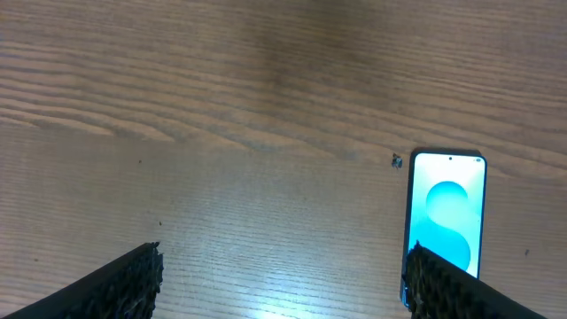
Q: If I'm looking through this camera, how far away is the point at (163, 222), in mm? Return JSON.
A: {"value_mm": 285}
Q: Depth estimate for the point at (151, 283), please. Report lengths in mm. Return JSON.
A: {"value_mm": 90}
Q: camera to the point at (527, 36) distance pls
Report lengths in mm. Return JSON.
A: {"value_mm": 295}
